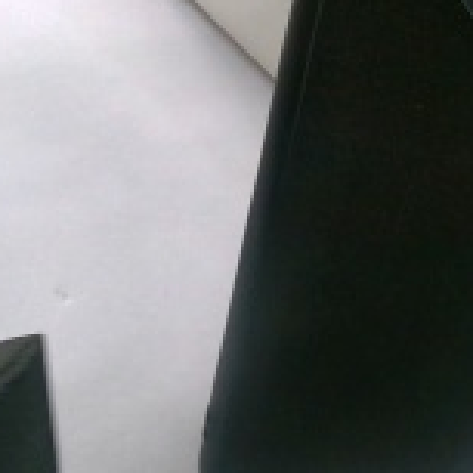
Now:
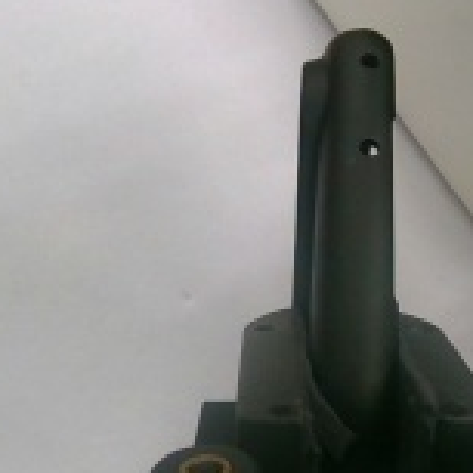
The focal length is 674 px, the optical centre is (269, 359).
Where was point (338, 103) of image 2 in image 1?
moved
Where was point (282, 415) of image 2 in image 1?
on the gripper
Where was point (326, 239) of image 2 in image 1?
moved
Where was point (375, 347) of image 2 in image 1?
moved
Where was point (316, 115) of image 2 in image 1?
moved
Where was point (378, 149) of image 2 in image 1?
moved
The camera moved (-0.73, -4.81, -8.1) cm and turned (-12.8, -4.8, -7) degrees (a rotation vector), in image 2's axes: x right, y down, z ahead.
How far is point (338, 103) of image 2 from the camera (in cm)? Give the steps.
Match in image 1: it moved, so can't triangulate
Depth ≈ 11.0 cm
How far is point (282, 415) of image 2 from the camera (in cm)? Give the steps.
Match in image 1: it moves with the camera, so can't triangulate
Depth ≈ 8.2 cm
